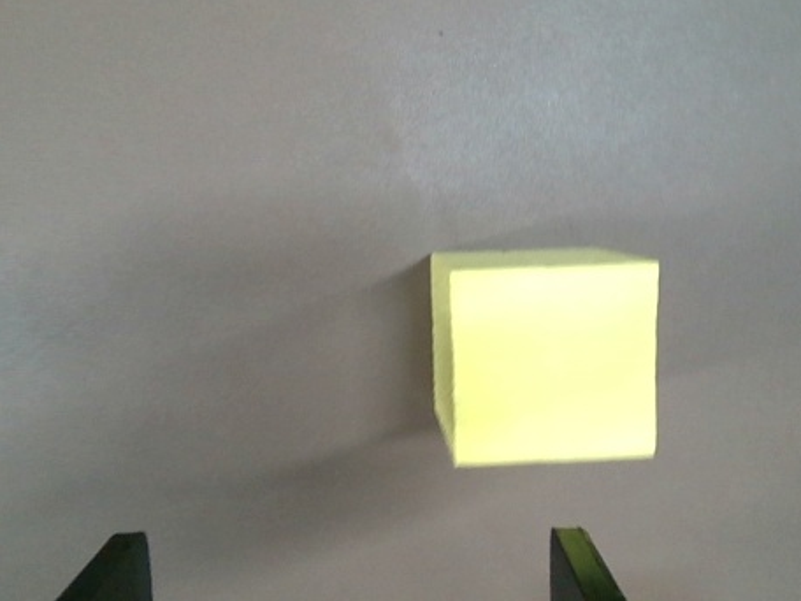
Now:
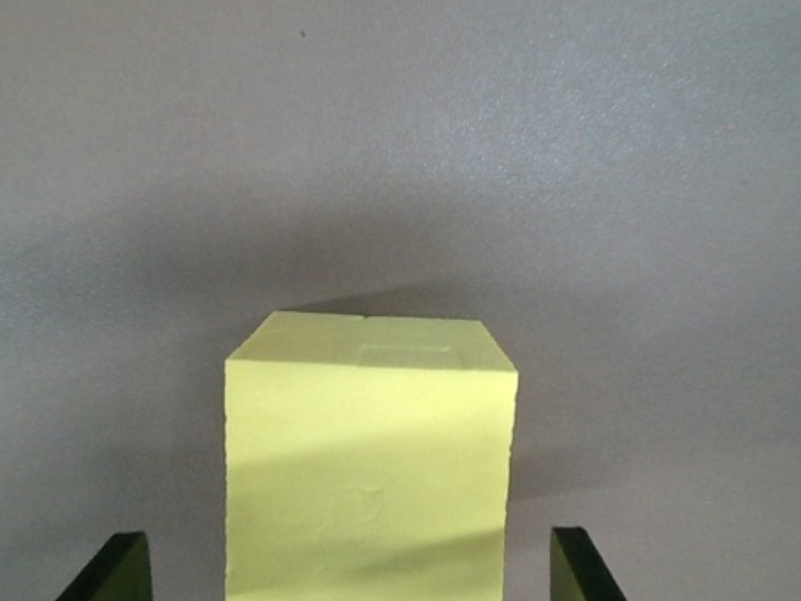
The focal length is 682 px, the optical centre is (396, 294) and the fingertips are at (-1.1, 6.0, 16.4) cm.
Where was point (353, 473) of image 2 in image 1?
[543, 349]
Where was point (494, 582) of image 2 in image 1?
[649, 421]
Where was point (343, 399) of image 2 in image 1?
[536, 293]
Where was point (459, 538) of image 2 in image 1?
[621, 391]
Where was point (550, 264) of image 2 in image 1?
[642, 199]
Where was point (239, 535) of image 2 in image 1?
[463, 403]
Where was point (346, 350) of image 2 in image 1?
[525, 262]
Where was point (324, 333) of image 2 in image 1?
[492, 258]
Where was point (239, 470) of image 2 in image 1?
[462, 354]
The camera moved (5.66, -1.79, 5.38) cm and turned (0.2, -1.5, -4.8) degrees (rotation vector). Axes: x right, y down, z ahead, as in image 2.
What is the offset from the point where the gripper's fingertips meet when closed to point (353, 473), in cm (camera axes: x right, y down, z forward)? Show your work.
Same point in image 1: (543, 349)
Lens distortion: small
Without the rotation = (543, 349) rotated by (-0.2, 1.5, 4.8) degrees = (557, 365)
Parallax in x = 557 - 353 = 204 px
Pixels from centre = 557 - 396 = 161 px
Depth = (focal length * move right - pixels from centre * move ahead) / parallax = (682 * 5.66 - 161 * 5.38) / 204 = (3860.12 - 866.18) / 204 = 2993.94 / 204 = 14.7 cm
Right of the camera = (x - centre x) * depth / focal length = (353 - 396) * 14.7 / 682 = -0.9 cm
Down from the camera = (y - centre y) * depth / focal length = (473 - 294) * 14.7 / 682 = 3.9 cm
Offset = (right, down, depth) - fingertips = (-0.9, 3.9, 14.7) - (-1.1, 6.0, 16.4) = (0.2, -2.1, -1.7) cm
Would closing now pinch that exact spot? no
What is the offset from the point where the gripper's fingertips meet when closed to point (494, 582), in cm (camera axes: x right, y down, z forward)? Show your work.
Same point in image 1: (649, 421)
Lens distortion: small
Without the rotation = (649, 421) rotated by (-0.2, 1.5, 4.8) degrees = (658, 446)
Parallax in x = 658 - 494 = 164 px
Pixels from centre = 658 - 396 = 262 px
Depth = (focal length * move right - pixels from centre * move ahead) / parallax = (682 * 5.66 - 262 * 5.38) / 164 = (3860.12 - 1409.56) / 164 = 2450.56 / 164 = 14.9 cm
Right of the camera = (x - centre x) * depth / focal length = (494 - 396) * 14.9 / 682 = 2.1 cm
Down from the camera = (y - centre y) * depth / focal length = (582 - 294) * 14.9 / 682 = 6.3 cm
Offset = (right, down, depth) - fingertips = (2.1, 6.3, 14.9) - (-1.1, 6.0, 16.4) = (3.2, 0.3, -1.5) cm
Would closing now pinch that exact spot? maybe
